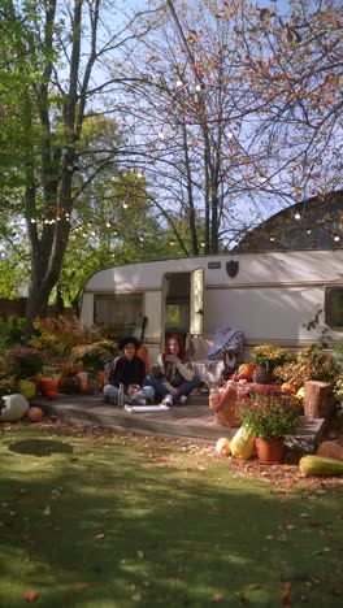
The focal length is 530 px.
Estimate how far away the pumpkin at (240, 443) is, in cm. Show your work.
Opposite edges: (242, 426), (242, 459)
Actual size ≈ 36.3 cm
Size in pixels = 459 - 426 = 33 px
Distance from the camera = focal length · actual size / size in pixels = 530 · 36.3 / 33 = 583.0 cm
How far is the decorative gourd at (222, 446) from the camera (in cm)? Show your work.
Opposite edges: (222, 437), (222, 455)
Actual size ≈ 20.3 cm
Size in pixels = 455 - 437 = 18 px
Distance from the camera = focal length · actual size / size in pixels = 530 · 20.3 / 18 = 597.7 cm
